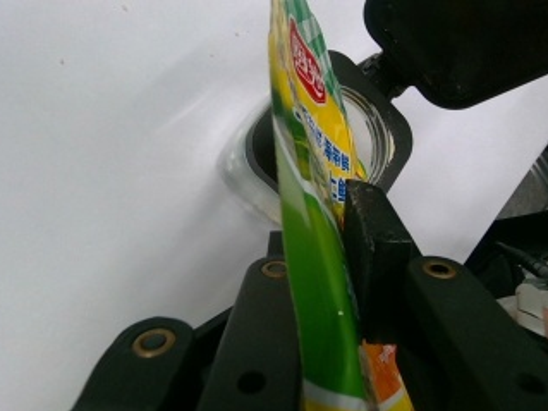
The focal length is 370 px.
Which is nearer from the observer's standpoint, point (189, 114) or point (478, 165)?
point (189, 114)

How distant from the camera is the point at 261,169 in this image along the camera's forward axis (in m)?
0.169

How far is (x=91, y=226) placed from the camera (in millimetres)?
218

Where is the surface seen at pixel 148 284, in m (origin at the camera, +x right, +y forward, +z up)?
(-0.075, 0.228, -0.047)

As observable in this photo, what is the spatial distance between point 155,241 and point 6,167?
0.085 meters

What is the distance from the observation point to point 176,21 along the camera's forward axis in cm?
23.5

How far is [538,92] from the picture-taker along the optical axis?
1.134 ft

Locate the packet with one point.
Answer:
(320, 284)

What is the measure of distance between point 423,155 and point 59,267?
0.267 meters

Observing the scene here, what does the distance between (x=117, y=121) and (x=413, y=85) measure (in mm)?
167

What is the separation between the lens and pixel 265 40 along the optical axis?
0.839ft

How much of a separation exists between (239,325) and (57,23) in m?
0.225

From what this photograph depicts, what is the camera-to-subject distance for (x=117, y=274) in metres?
0.222

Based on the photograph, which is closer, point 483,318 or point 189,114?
point 483,318

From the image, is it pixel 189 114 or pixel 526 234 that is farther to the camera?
pixel 526 234

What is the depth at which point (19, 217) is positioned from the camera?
20.7 centimetres

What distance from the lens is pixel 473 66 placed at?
161mm

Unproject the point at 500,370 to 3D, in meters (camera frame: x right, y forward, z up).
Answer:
(0.031, 0.049, -0.023)
